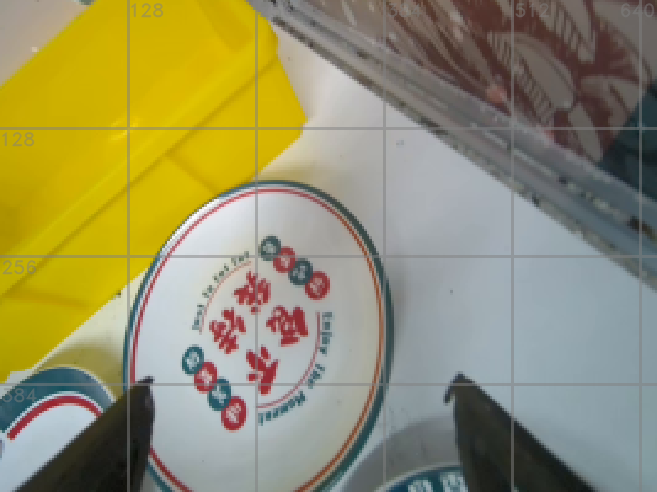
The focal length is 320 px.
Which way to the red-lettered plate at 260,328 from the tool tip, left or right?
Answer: Left
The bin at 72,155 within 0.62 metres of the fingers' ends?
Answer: Yes
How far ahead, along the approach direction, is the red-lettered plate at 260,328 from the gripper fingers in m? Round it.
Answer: About 0.11 metres
